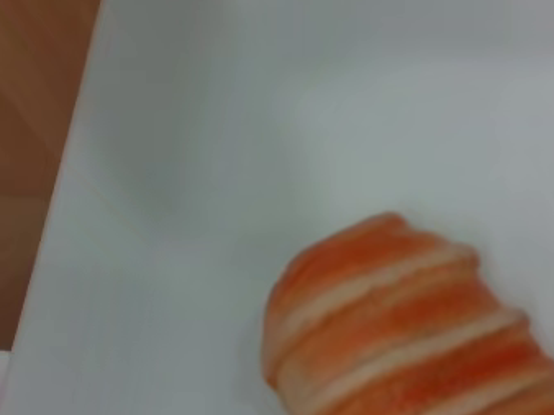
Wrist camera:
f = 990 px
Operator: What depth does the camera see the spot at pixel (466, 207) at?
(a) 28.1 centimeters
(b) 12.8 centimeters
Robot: (a) 28.1 centimeters
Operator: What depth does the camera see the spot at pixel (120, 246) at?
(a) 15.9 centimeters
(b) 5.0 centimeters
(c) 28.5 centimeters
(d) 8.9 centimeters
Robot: (c) 28.5 centimeters
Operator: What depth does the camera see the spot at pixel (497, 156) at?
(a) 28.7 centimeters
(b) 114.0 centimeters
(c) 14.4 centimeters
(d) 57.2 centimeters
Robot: (a) 28.7 centimeters
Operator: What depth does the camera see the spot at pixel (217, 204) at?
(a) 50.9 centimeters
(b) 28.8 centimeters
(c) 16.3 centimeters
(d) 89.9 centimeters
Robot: (b) 28.8 centimeters
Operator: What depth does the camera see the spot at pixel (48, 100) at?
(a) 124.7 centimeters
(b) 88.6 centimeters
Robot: (a) 124.7 centimeters
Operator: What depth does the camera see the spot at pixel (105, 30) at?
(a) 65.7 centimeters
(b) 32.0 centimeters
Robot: (b) 32.0 centimeters
